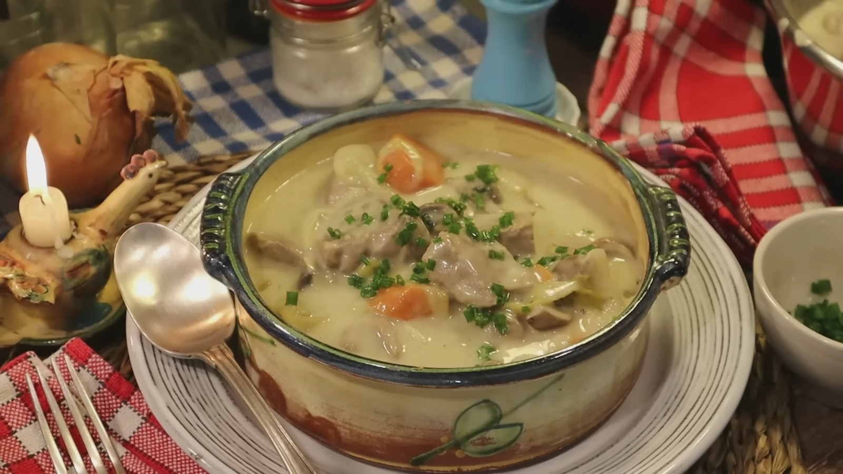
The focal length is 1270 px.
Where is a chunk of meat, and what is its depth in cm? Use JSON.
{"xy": [373, 244], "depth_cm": 57.6}
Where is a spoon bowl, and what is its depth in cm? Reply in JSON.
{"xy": [171, 291], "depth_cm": 57.2}
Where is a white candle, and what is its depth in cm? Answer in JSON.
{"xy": [42, 204], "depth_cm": 56.6}
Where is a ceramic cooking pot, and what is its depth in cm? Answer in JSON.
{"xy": [423, 394], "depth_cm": 48.5}
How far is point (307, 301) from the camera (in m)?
0.564
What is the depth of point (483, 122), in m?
0.633
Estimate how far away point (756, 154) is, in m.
0.702
